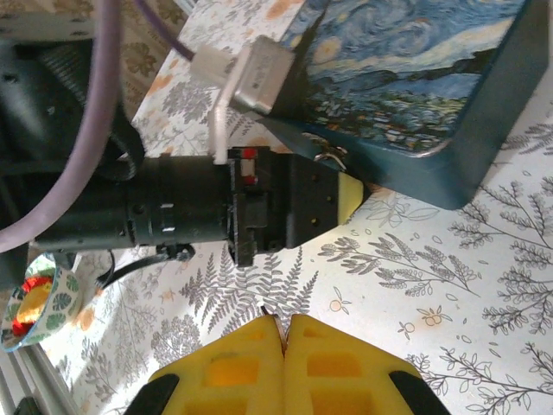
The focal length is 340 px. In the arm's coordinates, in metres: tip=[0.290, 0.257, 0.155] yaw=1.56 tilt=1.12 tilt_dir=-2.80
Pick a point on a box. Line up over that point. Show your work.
Box: pixel (415, 78)
Spot straight below the gripper: (426, 375)
Gap right in the image ≈ 0.050 m (measured in the arm's xy plane; from this camera angle, the point appears left of the landing spot)
Gap up in the image ≈ 0.136 m
Image right, in the arm's axes = (cos(yaw), sin(yaw)) = (cos(1.56), sin(1.56)) = (0.011, 1.000)
Image up, in the arm's axes = (-sin(yaw), cos(yaw)) = (-1.000, 0.011)
Move = gap right × image right + gap up × image up = 0.050 × (0.011, 1.000) + 0.136 × (-1.000, 0.011) = (-0.135, 0.051) m
Target = tip + move = (0.290, 0.257) + (-0.135, 0.051) = (0.155, 0.308) m
Distance to move = √((-0.135)² + 0.051²) = 0.144 m
Lined up before moving (within 0.02 m)? 0.144 ≥ 0.02, so no
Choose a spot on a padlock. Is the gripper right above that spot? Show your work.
Padlock: pixel (332, 156)
Spot straight below the gripper: (426, 375)
Gap right in the image ≈ -0.013 m
Gap up in the image ≈ 0.126 m
Image right, in the arm's axes = (cos(yaw), sin(yaw)) = (cos(1.56), sin(1.56)) = (0.011, 1.000)
Image up, in the arm's axes = (-sin(yaw), cos(yaw)) = (-1.000, 0.011)
Move = gap right × image right + gap up × image up = -0.013 × (0.011, 1.000) + 0.126 × (-1.000, 0.011) = (-0.126, -0.012) m
Target = tip + move = (0.290, 0.257) + (-0.126, -0.012) = (0.164, 0.245) m
Distance to move = √((-0.126)² + (-0.012)²) = 0.127 m
Lined up (within 0.02 m)? 0.127 ≥ 0.02, so no
